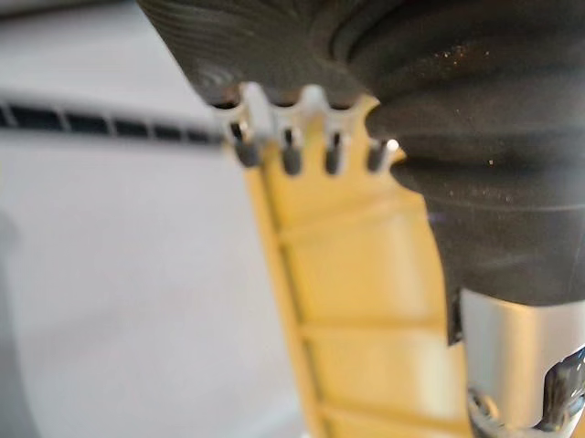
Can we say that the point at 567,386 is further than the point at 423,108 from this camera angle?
Yes

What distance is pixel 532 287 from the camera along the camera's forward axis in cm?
7.2

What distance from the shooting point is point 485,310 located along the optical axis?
0.084 m

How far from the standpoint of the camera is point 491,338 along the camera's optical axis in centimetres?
8.6

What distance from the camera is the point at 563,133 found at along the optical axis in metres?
0.048

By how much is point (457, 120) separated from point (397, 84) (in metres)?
0.016

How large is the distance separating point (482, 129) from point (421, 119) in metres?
0.012

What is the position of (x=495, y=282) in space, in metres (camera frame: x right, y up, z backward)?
(0.054, -0.016, -0.077)

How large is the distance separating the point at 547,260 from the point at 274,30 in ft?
0.275

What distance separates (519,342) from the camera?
8.1 cm

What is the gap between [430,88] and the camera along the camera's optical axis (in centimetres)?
5.6

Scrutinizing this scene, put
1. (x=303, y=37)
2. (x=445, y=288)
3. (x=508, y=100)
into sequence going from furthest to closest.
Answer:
(x=445, y=288) > (x=303, y=37) > (x=508, y=100)

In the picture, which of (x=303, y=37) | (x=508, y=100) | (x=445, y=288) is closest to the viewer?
(x=508, y=100)

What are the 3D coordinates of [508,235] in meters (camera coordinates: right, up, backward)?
(0.051, -0.002, -0.068)

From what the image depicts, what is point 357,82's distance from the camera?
7.8 centimetres

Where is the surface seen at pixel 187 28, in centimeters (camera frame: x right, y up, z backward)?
(-2.7, 4.7, -6.6)

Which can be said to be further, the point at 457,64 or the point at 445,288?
the point at 445,288

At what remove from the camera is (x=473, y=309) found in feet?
0.293

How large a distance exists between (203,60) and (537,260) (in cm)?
10.1

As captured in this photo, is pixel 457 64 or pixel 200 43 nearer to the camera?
pixel 457 64

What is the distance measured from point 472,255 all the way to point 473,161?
0.101 feet

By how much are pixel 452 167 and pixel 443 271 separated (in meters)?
0.042

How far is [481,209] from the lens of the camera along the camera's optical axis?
0.216ft
